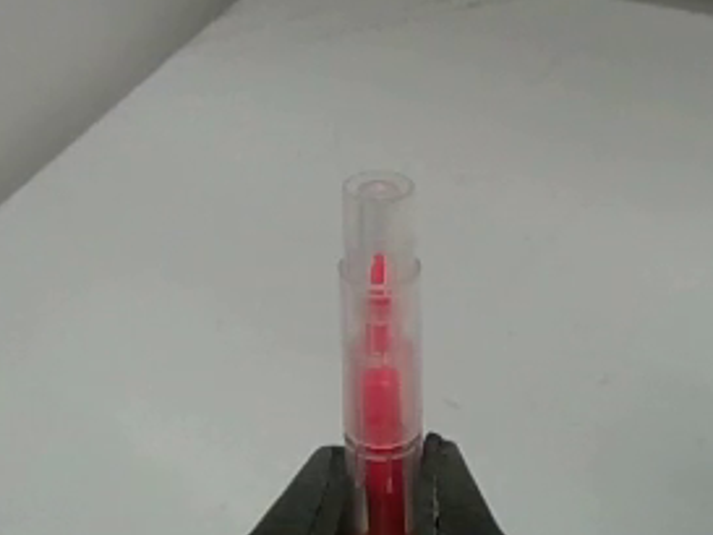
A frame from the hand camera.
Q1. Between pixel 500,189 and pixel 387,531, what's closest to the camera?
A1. Pixel 387,531

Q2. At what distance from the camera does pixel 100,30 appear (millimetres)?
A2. ~749 mm

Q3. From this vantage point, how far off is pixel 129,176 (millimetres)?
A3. ~668 mm

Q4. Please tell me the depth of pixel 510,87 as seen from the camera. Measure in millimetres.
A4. ~582 mm

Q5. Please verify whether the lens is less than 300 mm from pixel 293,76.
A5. No

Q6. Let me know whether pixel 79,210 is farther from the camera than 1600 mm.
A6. No

